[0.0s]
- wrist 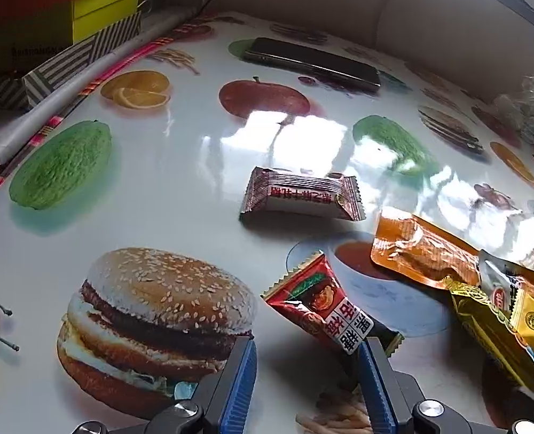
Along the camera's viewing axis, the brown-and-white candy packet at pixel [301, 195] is 18.7 centimeters out.
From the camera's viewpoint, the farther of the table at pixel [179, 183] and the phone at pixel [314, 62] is the phone.
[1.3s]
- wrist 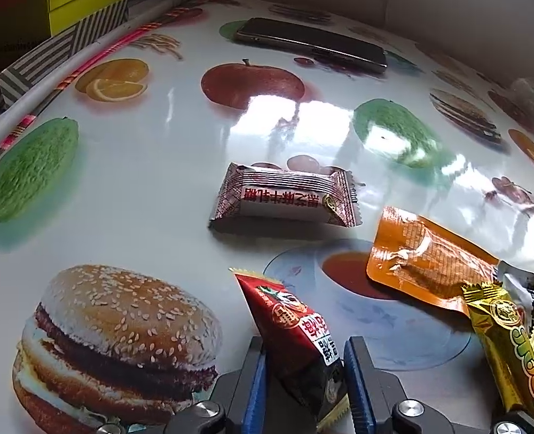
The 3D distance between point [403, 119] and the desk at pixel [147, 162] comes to 20.2 centimeters.
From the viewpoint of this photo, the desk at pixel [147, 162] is 18.1 centimeters away.
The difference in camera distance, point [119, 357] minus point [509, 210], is -9.2 centimeters.
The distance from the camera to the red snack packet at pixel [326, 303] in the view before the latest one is 13.7 centimeters.
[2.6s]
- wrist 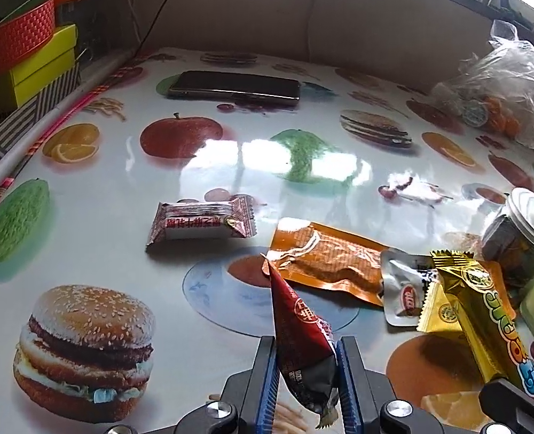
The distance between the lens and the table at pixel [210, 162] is 28.4 centimeters.
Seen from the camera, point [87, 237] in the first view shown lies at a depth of 16.2 centimeters.
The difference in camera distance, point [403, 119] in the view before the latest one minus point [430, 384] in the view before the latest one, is 13.4 centimeters.
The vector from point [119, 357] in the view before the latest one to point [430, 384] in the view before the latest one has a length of 13.5 centimeters.
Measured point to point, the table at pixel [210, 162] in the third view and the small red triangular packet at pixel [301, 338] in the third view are 21.0 centimeters apart.
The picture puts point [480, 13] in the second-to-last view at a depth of 38.9 centimeters.
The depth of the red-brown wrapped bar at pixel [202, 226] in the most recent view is 21.2 centimeters.
